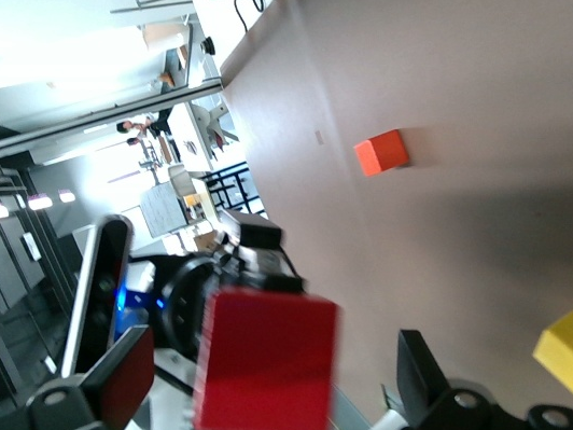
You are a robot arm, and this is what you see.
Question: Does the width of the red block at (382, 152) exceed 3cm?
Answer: yes

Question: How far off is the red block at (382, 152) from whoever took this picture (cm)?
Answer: 57.4

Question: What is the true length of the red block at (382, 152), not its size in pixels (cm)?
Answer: 6.6

